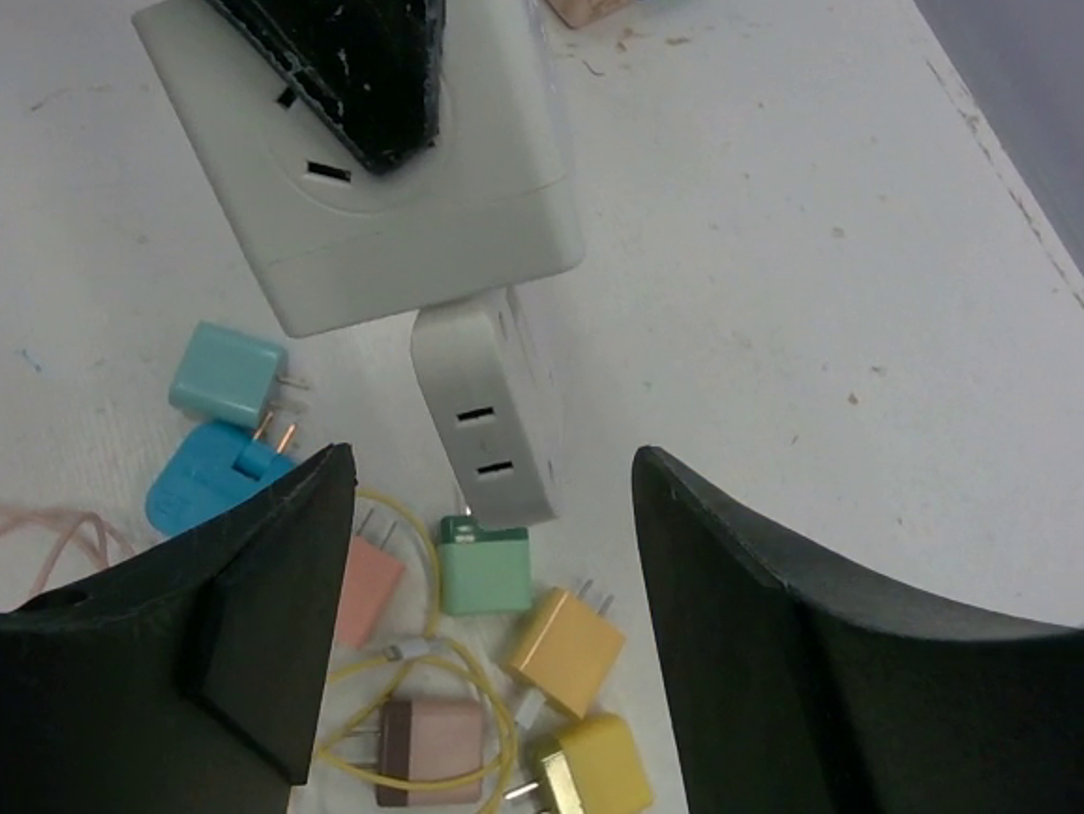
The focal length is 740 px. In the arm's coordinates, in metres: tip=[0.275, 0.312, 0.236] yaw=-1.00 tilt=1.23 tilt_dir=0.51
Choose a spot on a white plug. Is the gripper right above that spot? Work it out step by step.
White plug: pixel (481, 368)
Going straight down, the gripper lands at: (491, 464)
Offset right in the image ≈ -0.006 m
Offset up in the image ≈ 0.011 m
Image right, in the arm's axes = (cos(yaw), sin(yaw)) = (cos(-1.00), sin(-1.00)) = (0.540, -0.841)
Image up, in the arm's axes = (-sin(yaw), cos(yaw)) = (0.841, 0.540)
Move = offset right × image right + offset up × image up = -0.006 × (0.540, -0.841) + 0.011 × (0.841, 0.540) = (0.006, 0.011) m
Target = tip + move = (0.275, 0.312) + (0.006, 0.011) = (0.281, 0.323) m
Distance to move = √(0.006² + 0.011²) = 0.013 m
Lined up (within 0.02 m)? 0.013 < 0.02, so yes
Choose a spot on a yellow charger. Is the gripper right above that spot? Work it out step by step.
Yellow charger: pixel (565, 655)
Going straight down, the gripper lands at: (491, 464)
Offset right in the image ≈ 0.067 m
Offset up in the image ≈ -0.040 m
Image right, in the arm's axes = (cos(yaw), sin(yaw)) = (cos(-1.00), sin(-1.00)) = (0.540, -0.841)
Image up, in the arm's axes = (-sin(yaw), cos(yaw)) = (0.841, 0.540)
Move = offset right × image right + offset up × image up = 0.067 × (0.540, -0.841) + (-0.040) × (0.841, 0.540) = (0.003, -0.078) m
Target = tip + move = (0.275, 0.312) + (0.003, -0.078) = (0.278, 0.234) m
Distance to move = √(0.003² + (-0.078)²) = 0.078 m
Lined up (within 0.02 m)? 0.078 ≥ 0.02, so no
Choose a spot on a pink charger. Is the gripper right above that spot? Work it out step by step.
Pink charger: pixel (374, 574)
Going straight down, the gripper lands at: (491, 464)
Offset right in the image ≈ -0.018 m
Offset up in the image ≈ -0.006 m
Image right, in the arm's axes = (cos(yaw), sin(yaw)) = (cos(-1.00), sin(-1.00)) = (0.540, -0.841)
Image up, in the arm's axes = (-sin(yaw), cos(yaw)) = (0.841, 0.540)
Move = offset right × image right + offset up × image up = -0.018 × (0.540, -0.841) + (-0.006) × (0.841, 0.540) = (-0.015, 0.012) m
Target = tip + move = (0.275, 0.312) + (-0.015, 0.012) = (0.260, 0.324) m
Distance to move = √((-0.015)² + 0.012²) = 0.019 m
Lined up (within 0.02 m)? 0.019 < 0.02, so yes
